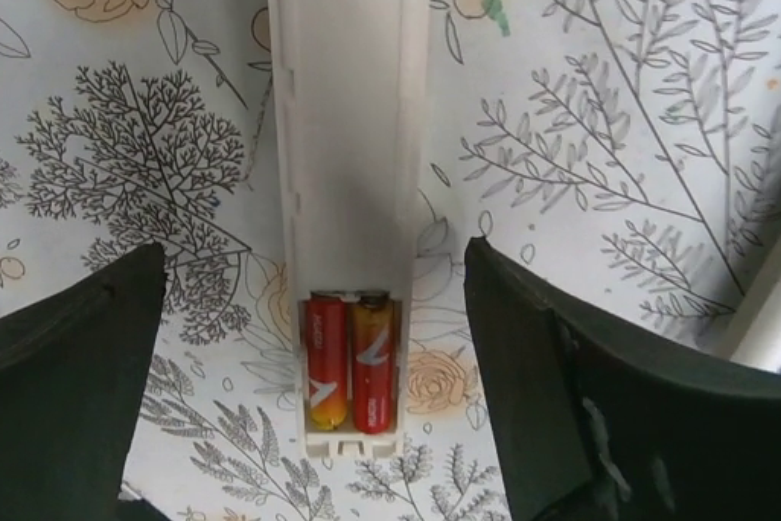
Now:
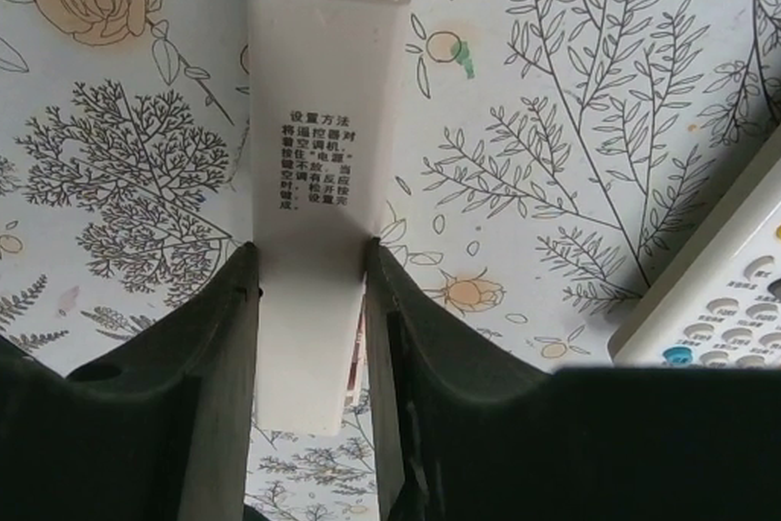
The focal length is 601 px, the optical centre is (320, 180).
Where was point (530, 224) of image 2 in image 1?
[592, 219]
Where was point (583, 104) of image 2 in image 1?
[639, 61]
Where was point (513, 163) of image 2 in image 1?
[565, 141]
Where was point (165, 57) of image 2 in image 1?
[171, 30]
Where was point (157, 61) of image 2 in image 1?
[163, 36]
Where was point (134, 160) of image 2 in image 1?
[142, 158]
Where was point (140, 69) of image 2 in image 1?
[146, 47]
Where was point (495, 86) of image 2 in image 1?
[535, 44]
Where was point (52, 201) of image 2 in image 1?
[56, 213]
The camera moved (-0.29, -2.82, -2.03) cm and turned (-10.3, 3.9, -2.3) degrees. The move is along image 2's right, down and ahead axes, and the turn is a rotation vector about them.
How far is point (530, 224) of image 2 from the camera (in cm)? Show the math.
In image 1: (592, 219)
Lens distortion: small
With the camera's turn undone = (592, 219) rotated by (10.3, -3.9, 2.3) degrees = (545, 121)
Disparity in y = 121 − 224 = -103 px
Pixels from centre = 121 − 180 = -59 px
Depth = (focal length × move down − pixels from centre × move ahead) / disparity = (601 × (-2.82) − (-59) × (-2.03)) / (-103) = (-1694.82 − 119.77) / (-103) = -1814.59 / (-103) = 17.6 cm
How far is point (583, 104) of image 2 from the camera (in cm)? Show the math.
In image 1: (639, 61)
Lens distortion: small
With the camera's turn undone = (639, 61) rotated by (10.3, -3.9, 2.3) degrees = (610, -38)
Disparity in y = -38 − 104 = -142 px
Pixels from centre = -38 − 180 = -218 px
Depth = (focal length × move down − pixels from centre × move ahead) / disparity = (601 × (-2.82) − (-218) × (-2.03)) / (-142) = (-1694.82 − 442.54) / (-142) = -2137.36 / (-142) = 15.1 cm
